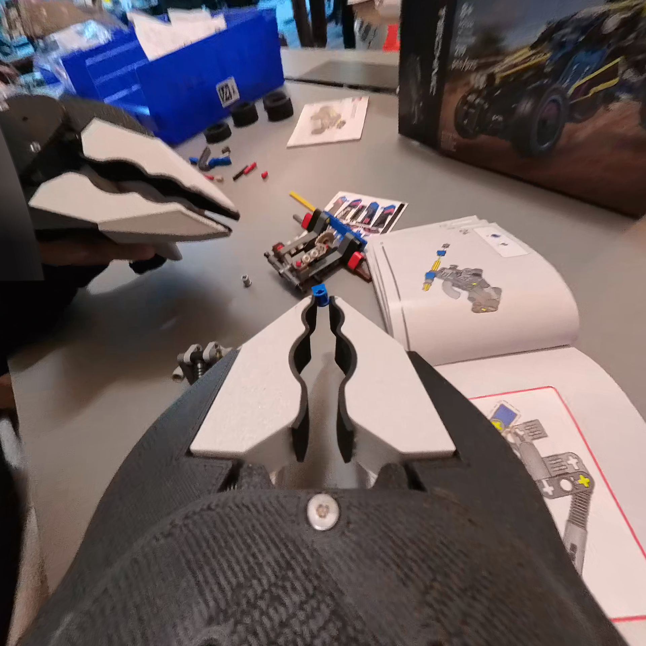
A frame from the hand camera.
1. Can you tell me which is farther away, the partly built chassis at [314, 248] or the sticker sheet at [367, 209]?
the sticker sheet
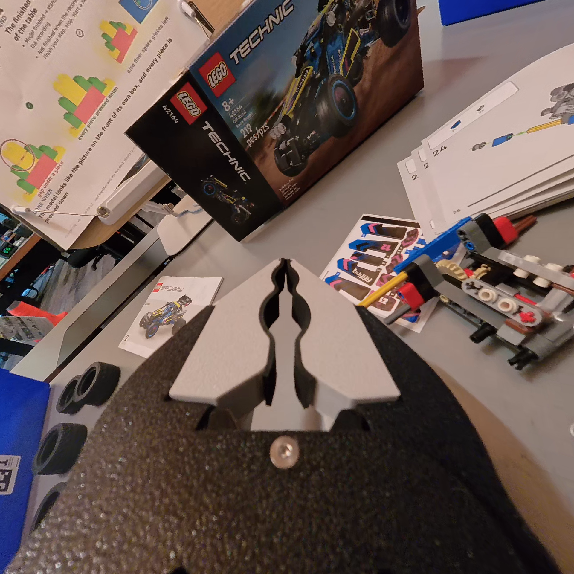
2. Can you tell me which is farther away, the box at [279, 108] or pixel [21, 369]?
pixel [21, 369]
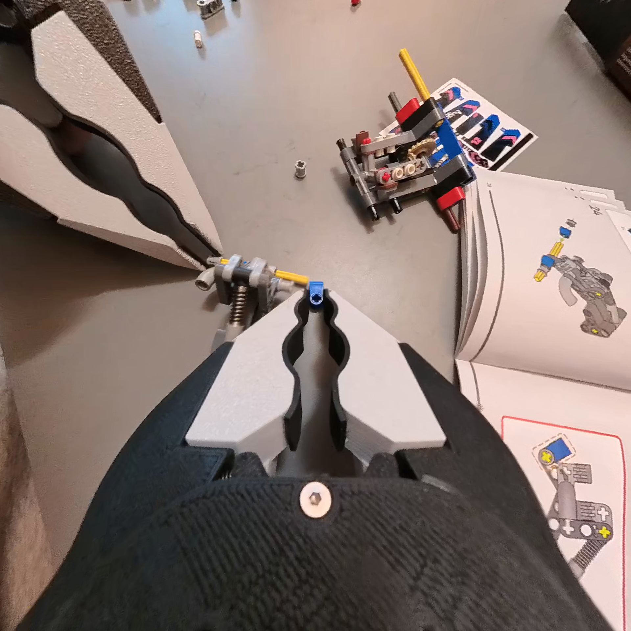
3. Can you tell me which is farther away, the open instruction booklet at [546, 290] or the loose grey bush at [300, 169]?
the loose grey bush
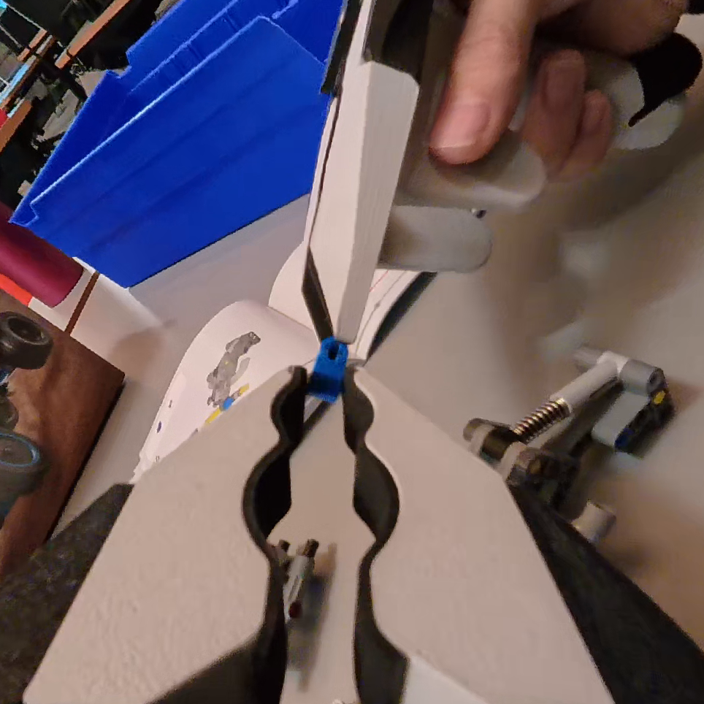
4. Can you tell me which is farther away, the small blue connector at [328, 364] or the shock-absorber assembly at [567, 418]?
the shock-absorber assembly
